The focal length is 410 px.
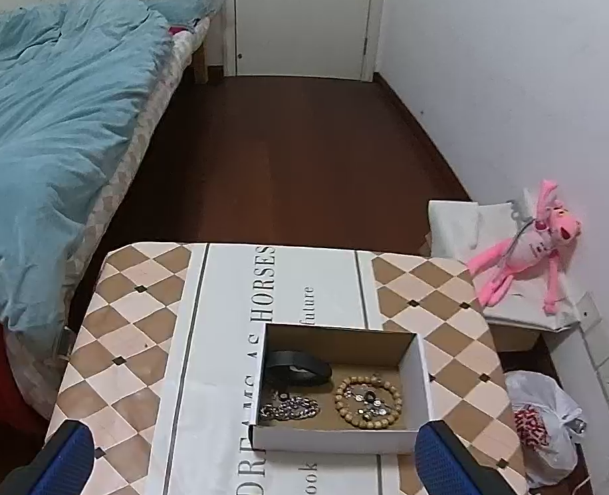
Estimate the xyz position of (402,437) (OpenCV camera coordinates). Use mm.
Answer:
(102, 183, 366)

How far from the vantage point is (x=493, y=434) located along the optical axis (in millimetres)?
429

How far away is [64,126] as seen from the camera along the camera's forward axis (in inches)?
25.06

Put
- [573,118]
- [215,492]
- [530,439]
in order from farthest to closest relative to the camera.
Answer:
1. [573,118]
2. [530,439]
3. [215,492]

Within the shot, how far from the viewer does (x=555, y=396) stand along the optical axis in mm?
788

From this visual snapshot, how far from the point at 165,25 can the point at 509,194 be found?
1.341 metres

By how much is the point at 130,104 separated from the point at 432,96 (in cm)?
140.4

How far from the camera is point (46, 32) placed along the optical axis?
1.377 meters

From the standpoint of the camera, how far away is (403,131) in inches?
80.11

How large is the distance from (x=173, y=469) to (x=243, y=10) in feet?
7.891

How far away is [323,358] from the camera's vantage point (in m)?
0.473

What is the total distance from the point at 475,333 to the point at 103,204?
0.668 meters

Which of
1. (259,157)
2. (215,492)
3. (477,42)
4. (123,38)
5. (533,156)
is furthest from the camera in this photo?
(259,157)

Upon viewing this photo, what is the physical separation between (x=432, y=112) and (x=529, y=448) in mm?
1488

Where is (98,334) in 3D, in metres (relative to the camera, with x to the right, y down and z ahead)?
(-0.268, 0.108, 0.475)

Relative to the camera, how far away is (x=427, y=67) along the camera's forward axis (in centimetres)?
175.5

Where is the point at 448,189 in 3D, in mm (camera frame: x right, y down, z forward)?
(605, -252, 1635)

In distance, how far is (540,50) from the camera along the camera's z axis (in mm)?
958

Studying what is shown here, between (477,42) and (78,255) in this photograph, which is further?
(477,42)

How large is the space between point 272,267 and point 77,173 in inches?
13.78

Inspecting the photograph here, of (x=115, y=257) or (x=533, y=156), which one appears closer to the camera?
(x=115, y=257)

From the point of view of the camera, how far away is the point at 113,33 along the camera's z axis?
1169 millimetres
